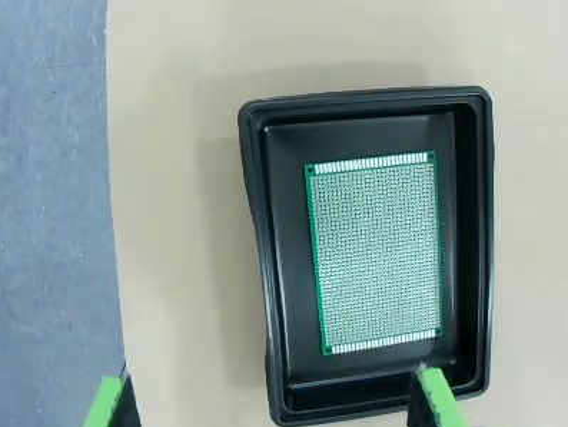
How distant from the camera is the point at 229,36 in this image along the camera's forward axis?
0.916ft

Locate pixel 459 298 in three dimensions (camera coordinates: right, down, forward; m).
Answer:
(0.111, 0.053, 0.310)

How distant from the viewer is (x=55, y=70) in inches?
42.38

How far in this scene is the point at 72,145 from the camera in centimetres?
111.1

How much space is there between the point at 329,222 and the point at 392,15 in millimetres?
129

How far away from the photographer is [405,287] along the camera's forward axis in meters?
0.31

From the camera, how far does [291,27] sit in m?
0.28

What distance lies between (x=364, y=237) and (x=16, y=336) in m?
1.18

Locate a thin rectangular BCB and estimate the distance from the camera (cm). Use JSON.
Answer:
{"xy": [374, 250], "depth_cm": 30.5}

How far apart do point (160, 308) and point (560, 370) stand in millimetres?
294

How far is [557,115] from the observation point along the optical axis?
12.07 inches

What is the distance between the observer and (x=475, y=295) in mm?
293

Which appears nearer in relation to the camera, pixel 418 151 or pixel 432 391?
pixel 432 391

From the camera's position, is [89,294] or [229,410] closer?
[229,410]

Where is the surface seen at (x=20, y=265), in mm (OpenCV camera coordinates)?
(-645, 126, 1147)

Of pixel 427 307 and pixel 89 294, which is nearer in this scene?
pixel 427 307

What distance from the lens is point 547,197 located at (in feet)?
1.03

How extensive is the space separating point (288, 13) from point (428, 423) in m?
0.23
